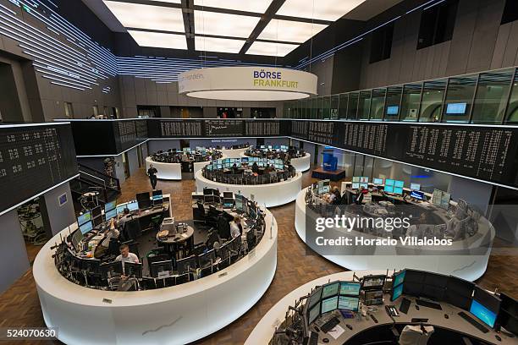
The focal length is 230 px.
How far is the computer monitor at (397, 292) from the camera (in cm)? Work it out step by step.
Edge pixels: (403, 284), (391, 300)
Actual size ≈ 34.1 cm
Apparent size = √((403 − 391)² + (300 − 284)²) = 20 px
Depth = focal length × actual size / apparent size = 230 × 34.1 / 20 = 392.1 cm
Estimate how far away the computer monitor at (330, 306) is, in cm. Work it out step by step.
Edge pixels: (337, 296), (322, 313)
Actual size ≈ 37.5 cm
Apparent size = √((337 − 322)² + (313 − 296)²) = 23 px
Depth = focal length × actual size / apparent size = 230 × 37.5 / 23 = 375.0 cm
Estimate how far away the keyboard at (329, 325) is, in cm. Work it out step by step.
Edge pixels: (321, 330), (338, 318)
Actual size ≈ 31.9 cm
Apparent size = √((338 − 321)² + (330 − 318)²) = 21 px
Depth = focal length × actual size / apparent size = 230 × 31.9 / 21 = 349.4 cm
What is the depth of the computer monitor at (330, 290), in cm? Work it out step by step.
Edge pixels: (322, 298), (338, 282)
Actual size ≈ 36.8 cm
Apparent size = √((338 − 322)² + (298 − 282)²) = 23 px
Depth = focal length × actual size / apparent size = 230 × 36.8 / 23 = 368.0 cm
